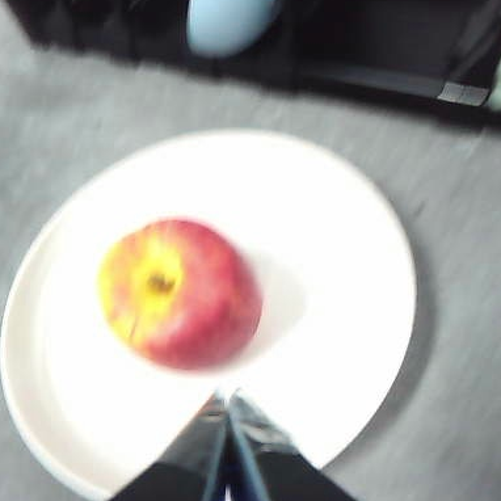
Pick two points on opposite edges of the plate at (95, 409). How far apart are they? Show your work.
Physical size: about 20.1 cm
Edge pixels: (0, 341), (414, 275)
Size in the image = sqrt((414 - 0)^2 + (341 - 275)^2) = 419 px
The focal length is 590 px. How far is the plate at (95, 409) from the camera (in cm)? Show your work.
Depth = focal length * physical size / size in the image = 590 * 20.1 / 419 = 28.3 cm
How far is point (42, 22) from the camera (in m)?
0.423
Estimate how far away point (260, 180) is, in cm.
31.8
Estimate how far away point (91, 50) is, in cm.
42.1
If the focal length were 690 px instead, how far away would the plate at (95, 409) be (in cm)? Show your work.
Depth = focal length * physical size / size in the image = 690 * 20.1 / 419 = 33.1 cm
